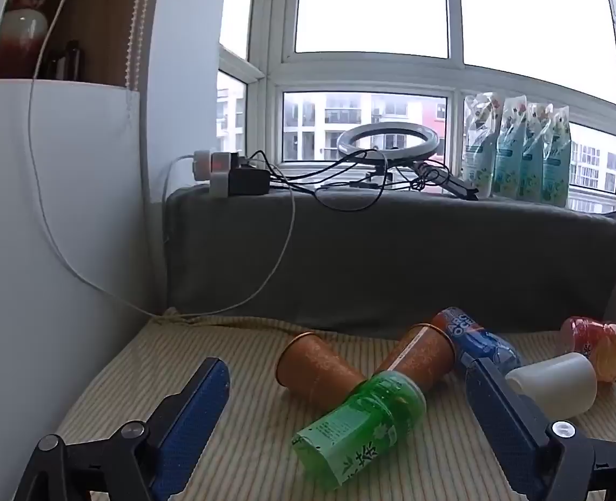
Depth-wise, the surface at [403, 321] exceeds the surface at [610, 393] by 0.24 m.
Checking the surface at [564, 340] against the surface at [443, 46], the one with less depth is the surface at [564, 340].
Comparing the surface at [363, 456] and the surface at [481, 75], the smaller distance from the camera belongs to the surface at [363, 456].
The direct distance between the surface at [564, 340] and the surface at [610, 393] works out to 0.11 m.
The camera depth at the surface at [386, 24] is 1.04 m.
